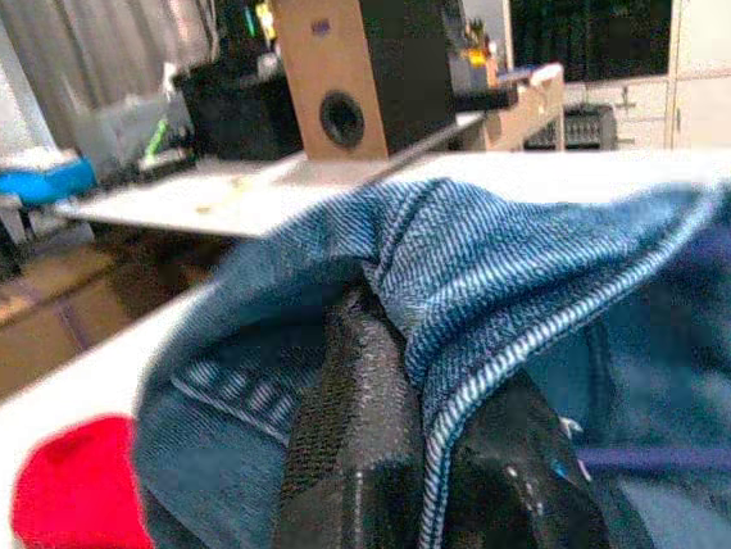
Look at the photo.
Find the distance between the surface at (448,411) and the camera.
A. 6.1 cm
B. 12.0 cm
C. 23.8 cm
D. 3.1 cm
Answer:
A.
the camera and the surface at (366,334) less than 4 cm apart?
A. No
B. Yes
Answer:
A.
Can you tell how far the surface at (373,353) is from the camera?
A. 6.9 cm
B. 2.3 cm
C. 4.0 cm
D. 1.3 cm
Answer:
A.
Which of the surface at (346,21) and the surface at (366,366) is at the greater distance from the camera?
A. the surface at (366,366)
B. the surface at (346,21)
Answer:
B.
